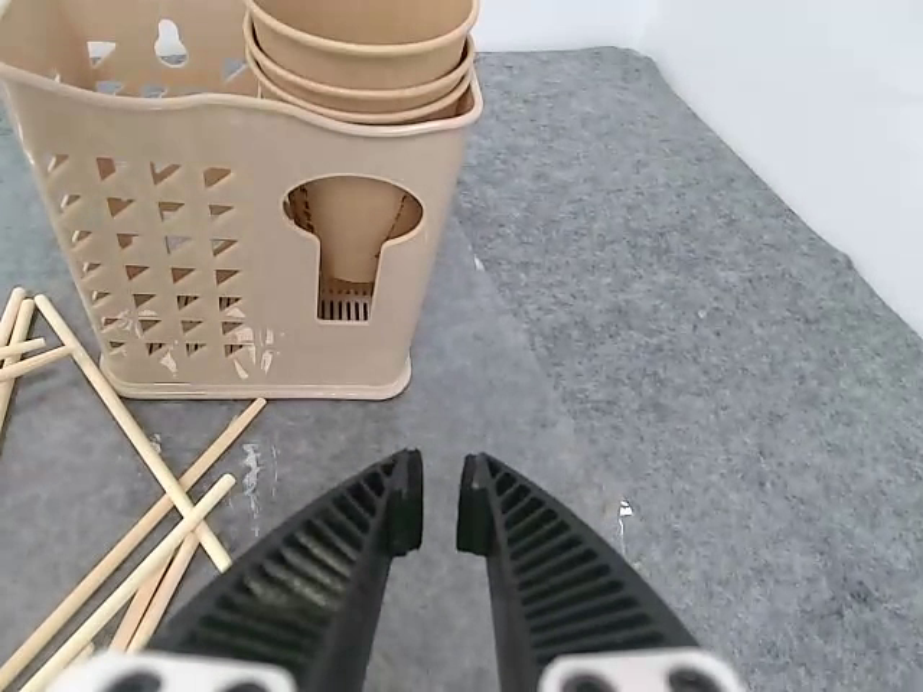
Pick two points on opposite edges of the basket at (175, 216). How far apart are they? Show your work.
Actual span ≈ 13.7 cm
Edges: (44, 198), (450, 200)
Apparent span = sqrt((450 - 44)^2 + (200 - 198)^2) = 406 px
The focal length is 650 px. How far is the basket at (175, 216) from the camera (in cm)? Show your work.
Depth = focal length * actual span / apparent span = 650 * 13.7 / 406 = 21.9 cm
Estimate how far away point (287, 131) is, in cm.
20.6
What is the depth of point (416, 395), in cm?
33.4
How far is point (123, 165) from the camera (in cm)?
20.9
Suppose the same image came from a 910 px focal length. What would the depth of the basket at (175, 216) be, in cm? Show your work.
Depth = focal length * actual span / apparent span = 910 * 13.7 / 406 = 30.7 cm
